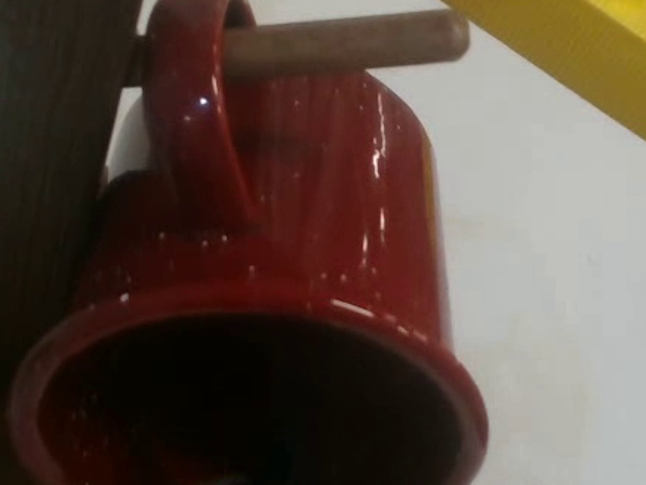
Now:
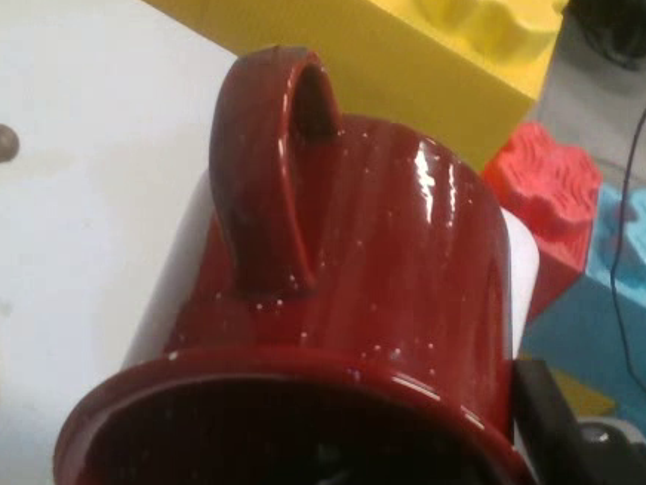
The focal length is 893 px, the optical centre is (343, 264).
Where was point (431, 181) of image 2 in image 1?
moved
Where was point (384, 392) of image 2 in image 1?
moved
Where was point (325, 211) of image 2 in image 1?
moved
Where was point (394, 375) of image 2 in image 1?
moved
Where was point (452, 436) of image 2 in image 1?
moved
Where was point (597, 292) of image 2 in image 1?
out of view
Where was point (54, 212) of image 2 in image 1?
hidden
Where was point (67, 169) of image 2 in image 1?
hidden
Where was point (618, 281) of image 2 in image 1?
out of view
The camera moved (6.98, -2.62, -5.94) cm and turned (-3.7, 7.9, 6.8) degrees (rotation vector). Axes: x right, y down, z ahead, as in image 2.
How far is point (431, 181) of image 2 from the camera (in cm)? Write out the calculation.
Match in image 1: it moved, so can't triangulate
Depth ≈ 17.5 cm
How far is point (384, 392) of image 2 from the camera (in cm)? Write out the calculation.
Match in image 1: it moved, so can't triangulate
Depth ≈ 13.2 cm
